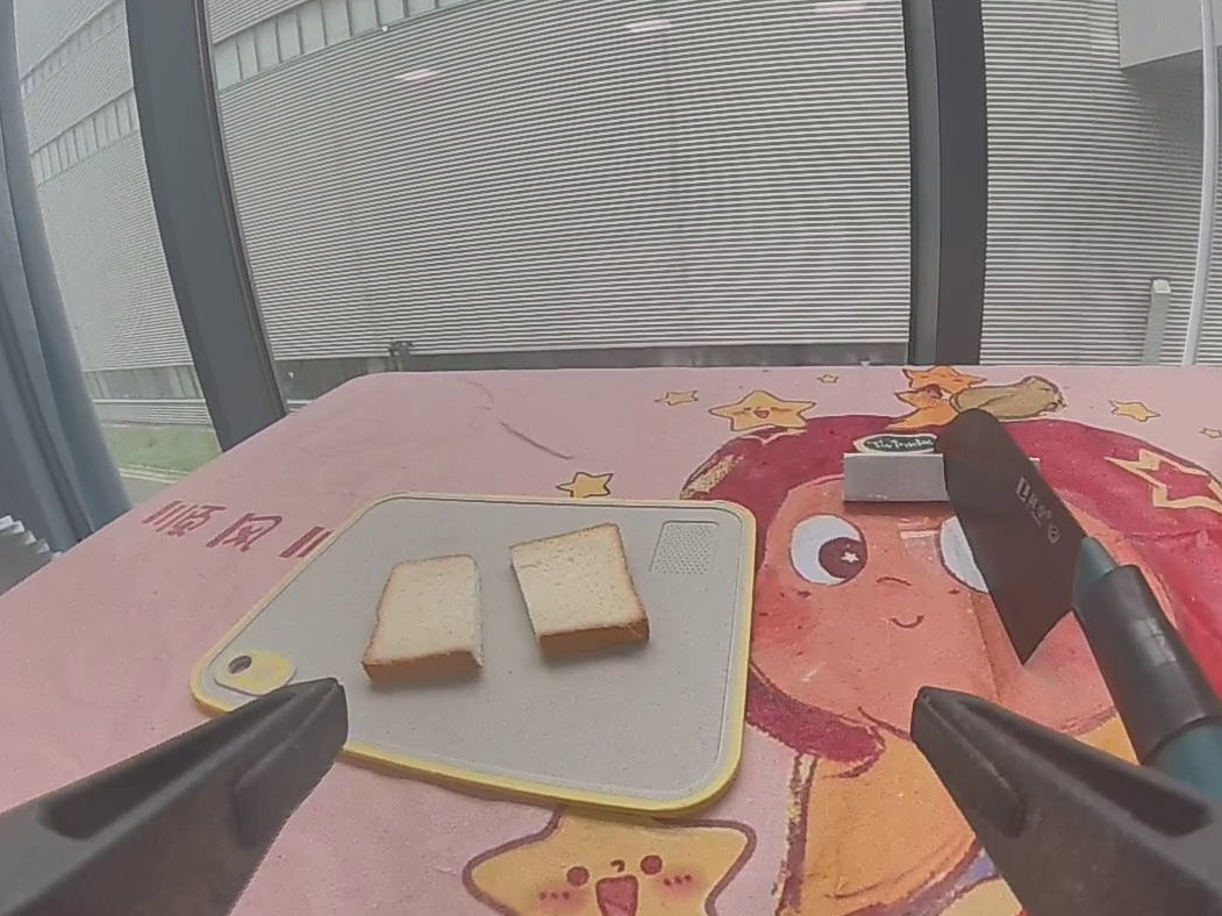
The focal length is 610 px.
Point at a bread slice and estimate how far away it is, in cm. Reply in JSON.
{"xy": [576, 580], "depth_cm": 27.6}
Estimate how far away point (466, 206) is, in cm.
105.3
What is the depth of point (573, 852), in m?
0.163
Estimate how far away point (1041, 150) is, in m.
0.745
